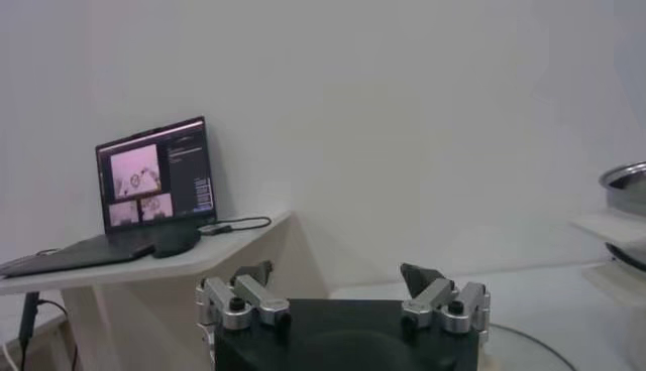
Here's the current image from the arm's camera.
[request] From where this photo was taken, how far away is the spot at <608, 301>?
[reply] 50.2 cm
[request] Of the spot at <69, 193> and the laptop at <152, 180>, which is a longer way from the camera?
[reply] The spot at <69, 193>
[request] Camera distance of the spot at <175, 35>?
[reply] 85.9 cm
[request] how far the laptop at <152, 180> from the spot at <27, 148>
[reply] 53.9 cm
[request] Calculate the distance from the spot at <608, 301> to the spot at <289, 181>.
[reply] 62.5 cm
